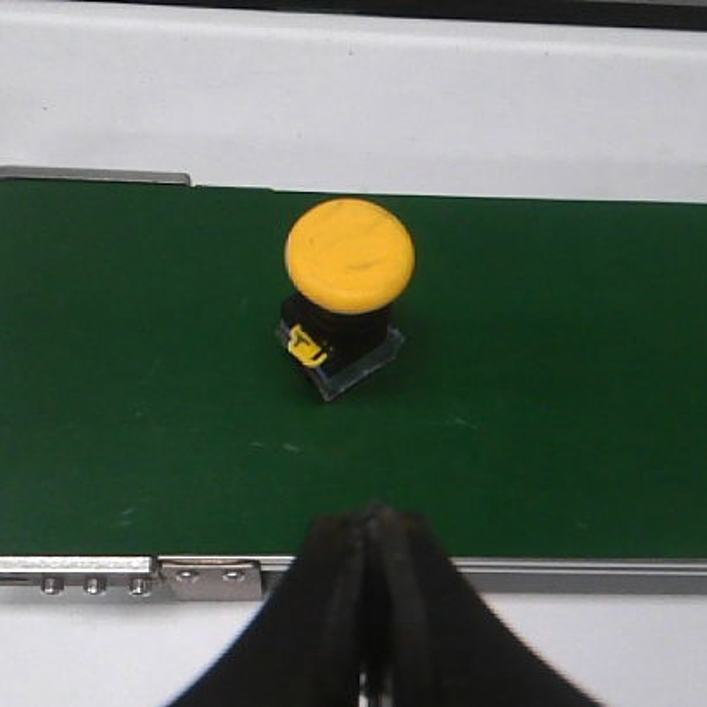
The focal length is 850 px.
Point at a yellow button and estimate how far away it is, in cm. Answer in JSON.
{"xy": [350, 249], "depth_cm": 25.6}
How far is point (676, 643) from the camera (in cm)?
35.2
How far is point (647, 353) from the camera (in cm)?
32.5
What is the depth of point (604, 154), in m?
0.45
